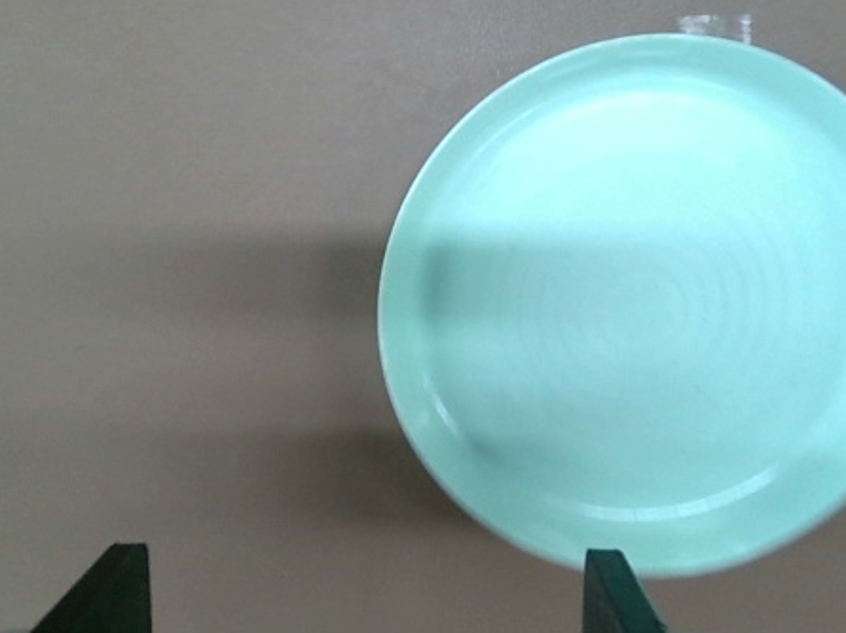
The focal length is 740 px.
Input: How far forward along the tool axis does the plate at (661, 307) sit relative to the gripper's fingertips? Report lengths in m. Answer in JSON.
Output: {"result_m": 0.110}
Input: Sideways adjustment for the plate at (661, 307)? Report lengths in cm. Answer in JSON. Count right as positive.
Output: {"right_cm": 10.0}
